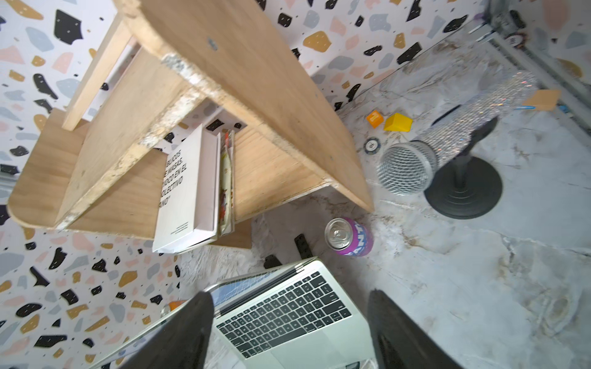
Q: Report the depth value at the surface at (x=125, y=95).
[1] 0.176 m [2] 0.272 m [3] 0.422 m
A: [2] 0.272 m
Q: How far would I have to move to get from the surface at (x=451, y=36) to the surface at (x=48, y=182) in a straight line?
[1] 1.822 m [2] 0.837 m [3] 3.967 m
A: [2] 0.837 m
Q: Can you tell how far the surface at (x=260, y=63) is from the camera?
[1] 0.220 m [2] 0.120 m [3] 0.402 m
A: [1] 0.220 m
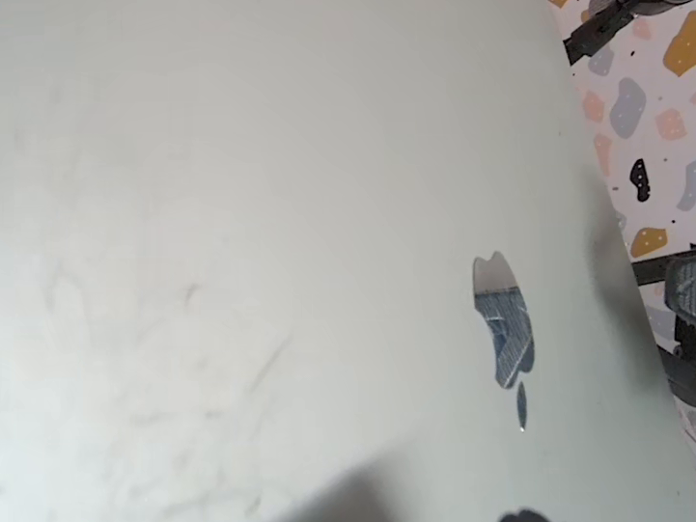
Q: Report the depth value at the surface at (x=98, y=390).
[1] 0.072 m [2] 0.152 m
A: [1] 0.072 m
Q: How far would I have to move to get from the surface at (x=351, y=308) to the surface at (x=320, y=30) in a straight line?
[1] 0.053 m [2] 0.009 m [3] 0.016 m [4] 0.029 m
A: [1] 0.053 m
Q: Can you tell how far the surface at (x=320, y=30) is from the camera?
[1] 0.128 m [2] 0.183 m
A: [1] 0.128 m
